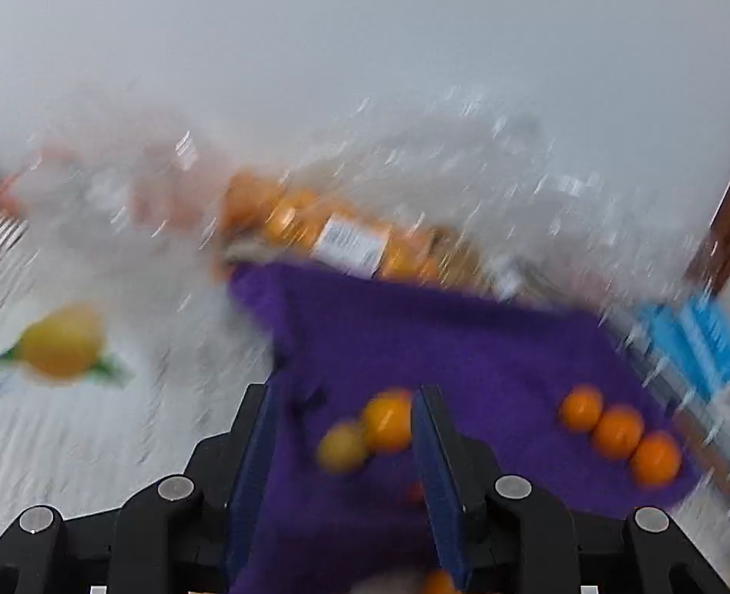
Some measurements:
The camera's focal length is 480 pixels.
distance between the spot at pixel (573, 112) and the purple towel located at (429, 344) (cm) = 34.5
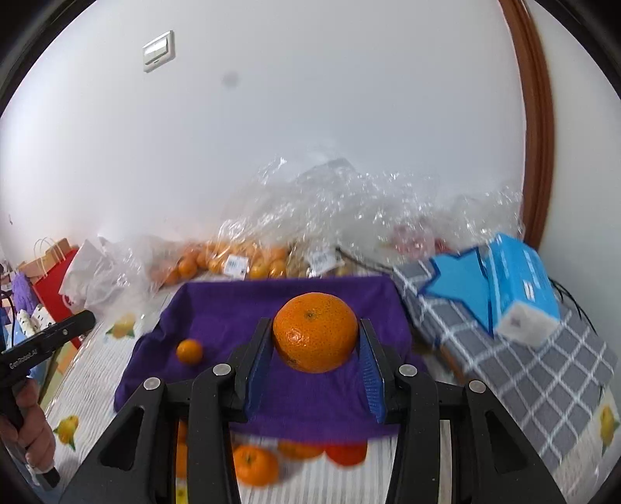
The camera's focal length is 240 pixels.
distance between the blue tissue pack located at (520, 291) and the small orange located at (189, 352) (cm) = 38.5
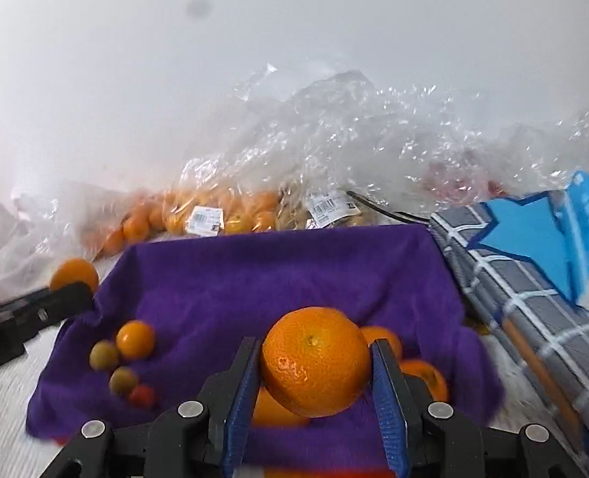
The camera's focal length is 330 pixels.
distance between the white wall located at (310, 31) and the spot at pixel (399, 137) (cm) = 18.1
